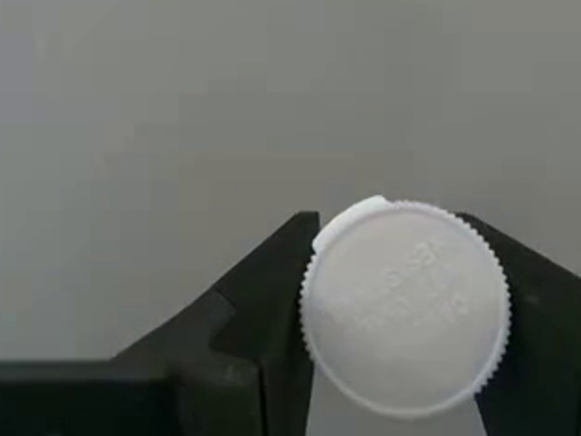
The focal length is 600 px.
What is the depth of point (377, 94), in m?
0.138
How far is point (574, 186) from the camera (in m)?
0.133
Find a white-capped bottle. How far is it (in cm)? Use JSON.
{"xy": [403, 308], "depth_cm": 7.3}
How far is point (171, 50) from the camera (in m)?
0.141
